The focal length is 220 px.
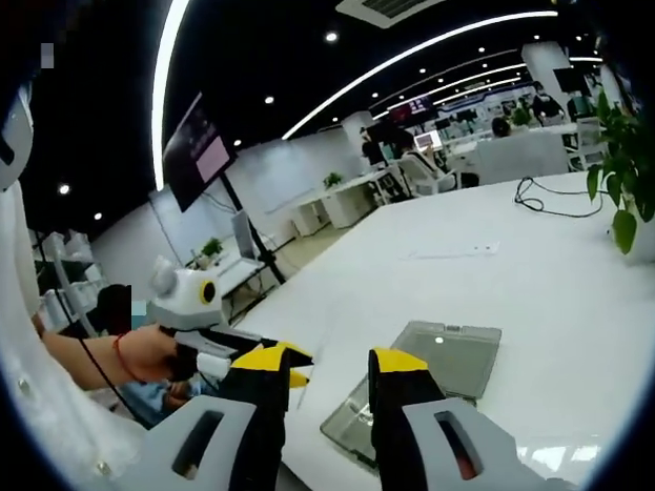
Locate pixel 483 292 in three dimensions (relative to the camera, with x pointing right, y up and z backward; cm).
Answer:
(29.7, -8.9, -34.2)

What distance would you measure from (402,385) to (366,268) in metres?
0.619

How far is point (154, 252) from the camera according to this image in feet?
12.492

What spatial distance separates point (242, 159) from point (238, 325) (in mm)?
5247

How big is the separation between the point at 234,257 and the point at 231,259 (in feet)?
0.158

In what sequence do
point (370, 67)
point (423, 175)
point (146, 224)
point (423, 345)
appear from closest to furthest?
point (423, 345) → point (423, 175) → point (370, 67) → point (146, 224)

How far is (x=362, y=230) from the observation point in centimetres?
106.5

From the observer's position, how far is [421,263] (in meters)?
0.554

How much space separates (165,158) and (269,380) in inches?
53.16

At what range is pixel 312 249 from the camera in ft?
13.510

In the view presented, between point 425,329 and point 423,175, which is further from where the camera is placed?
point 423,175

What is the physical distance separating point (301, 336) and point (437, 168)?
2.006 metres

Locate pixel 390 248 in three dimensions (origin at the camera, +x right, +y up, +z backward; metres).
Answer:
(0.214, -0.010, -0.733)

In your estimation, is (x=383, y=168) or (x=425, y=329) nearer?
(x=425, y=329)

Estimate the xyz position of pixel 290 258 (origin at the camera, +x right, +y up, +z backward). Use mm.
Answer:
(-720, -246, -4303)

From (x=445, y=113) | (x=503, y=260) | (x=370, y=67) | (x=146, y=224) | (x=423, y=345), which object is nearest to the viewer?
(x=423, y=345)

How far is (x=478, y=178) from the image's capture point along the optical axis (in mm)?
1974

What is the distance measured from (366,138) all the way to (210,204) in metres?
3.706

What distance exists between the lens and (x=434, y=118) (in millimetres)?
2169

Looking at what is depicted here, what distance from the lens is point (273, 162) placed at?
5.403 metres

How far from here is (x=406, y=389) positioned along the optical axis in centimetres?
6.7

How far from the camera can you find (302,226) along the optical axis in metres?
5.261

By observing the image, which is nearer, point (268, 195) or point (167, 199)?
point (167, 199)
